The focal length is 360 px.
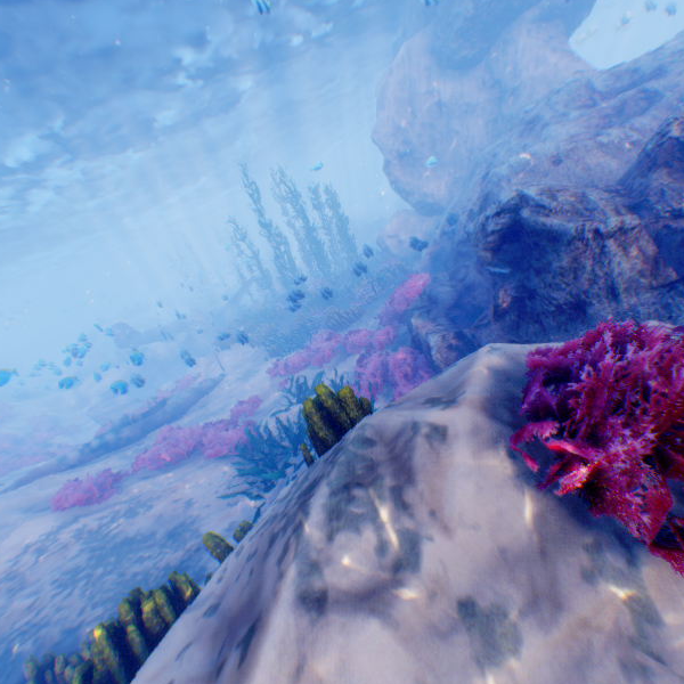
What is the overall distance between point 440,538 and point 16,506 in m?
12.0

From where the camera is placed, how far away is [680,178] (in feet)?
16.9

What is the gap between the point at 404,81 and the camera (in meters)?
17.8

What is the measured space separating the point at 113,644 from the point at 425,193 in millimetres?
18558

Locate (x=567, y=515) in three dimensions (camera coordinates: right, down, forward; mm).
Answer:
(1194, 919, 1928)

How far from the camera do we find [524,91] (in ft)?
47.4

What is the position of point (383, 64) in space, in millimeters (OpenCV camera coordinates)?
(3081, -20378, 26257)

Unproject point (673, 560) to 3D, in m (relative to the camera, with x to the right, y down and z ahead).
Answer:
(1.44, 0.95, 1.58)

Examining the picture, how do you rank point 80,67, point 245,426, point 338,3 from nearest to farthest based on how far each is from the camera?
point 245,426, point 80,67, point 338,3

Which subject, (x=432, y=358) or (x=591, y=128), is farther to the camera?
(x=591, y=128)

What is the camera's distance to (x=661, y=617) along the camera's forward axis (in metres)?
1.69

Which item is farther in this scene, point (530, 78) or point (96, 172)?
point (96, 172)

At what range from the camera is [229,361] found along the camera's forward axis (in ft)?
61.5

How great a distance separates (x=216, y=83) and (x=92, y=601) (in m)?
21.5

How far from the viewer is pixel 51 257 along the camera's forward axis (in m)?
43.4

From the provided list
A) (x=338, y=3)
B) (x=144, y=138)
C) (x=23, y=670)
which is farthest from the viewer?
(x=144, y=138)

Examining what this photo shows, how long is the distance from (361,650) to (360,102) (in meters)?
40.2

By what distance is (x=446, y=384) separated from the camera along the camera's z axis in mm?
3132

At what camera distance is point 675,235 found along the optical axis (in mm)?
4912

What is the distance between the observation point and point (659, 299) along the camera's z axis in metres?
4.04

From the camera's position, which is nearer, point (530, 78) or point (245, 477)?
point (245, 477)

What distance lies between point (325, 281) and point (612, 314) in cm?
1735

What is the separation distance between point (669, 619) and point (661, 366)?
4.03ft
